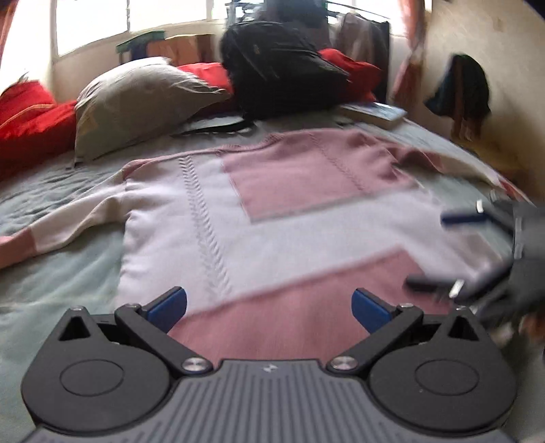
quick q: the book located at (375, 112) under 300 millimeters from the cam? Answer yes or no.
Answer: No
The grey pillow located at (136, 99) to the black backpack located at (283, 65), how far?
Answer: 398 millimeters
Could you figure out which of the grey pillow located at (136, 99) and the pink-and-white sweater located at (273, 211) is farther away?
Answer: The grey pillow
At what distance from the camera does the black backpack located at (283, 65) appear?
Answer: 568 millimeters
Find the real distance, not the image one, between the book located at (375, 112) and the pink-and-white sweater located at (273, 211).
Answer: 644 millimeters
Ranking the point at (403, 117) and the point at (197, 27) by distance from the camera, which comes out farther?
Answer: The point at (197, 27)
